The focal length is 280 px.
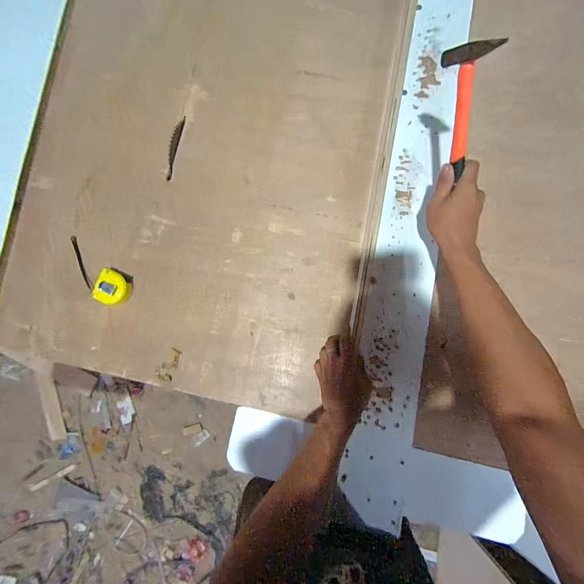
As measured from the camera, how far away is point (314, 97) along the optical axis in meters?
0.633

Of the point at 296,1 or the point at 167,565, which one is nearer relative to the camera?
the point at 296,1

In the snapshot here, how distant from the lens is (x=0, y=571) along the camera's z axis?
4.453 feet

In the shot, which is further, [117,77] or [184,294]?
[117,77]

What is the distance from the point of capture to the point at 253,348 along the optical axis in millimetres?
566

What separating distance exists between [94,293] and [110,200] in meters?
0.213

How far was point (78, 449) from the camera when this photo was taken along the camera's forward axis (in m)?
1.371

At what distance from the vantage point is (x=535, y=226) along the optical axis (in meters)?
0.567

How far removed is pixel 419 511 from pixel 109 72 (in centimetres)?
114.6

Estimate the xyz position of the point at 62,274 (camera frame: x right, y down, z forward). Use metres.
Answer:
(-0.497, -0.038, 0.607)

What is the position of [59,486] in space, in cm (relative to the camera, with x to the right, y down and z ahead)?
(-113.8, 94.9, 137.2)

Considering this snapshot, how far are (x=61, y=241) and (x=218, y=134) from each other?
413 mm

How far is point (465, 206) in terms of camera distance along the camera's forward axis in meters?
0.414

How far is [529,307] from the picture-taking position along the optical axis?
22.13 inches

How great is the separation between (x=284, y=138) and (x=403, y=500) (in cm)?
74.9

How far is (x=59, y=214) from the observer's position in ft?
2.016

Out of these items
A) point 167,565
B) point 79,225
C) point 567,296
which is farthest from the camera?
point 167,565

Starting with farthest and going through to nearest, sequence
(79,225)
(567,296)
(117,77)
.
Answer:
(117,77)
(79,225)
(567,296)

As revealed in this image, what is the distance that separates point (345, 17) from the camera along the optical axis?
0.651m

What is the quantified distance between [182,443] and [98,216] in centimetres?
114.6

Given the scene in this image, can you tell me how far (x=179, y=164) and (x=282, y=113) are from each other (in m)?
0.258

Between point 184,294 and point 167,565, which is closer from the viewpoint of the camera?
point 184,294

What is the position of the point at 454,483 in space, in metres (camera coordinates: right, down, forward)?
(0.280, 0.331, 0.482)
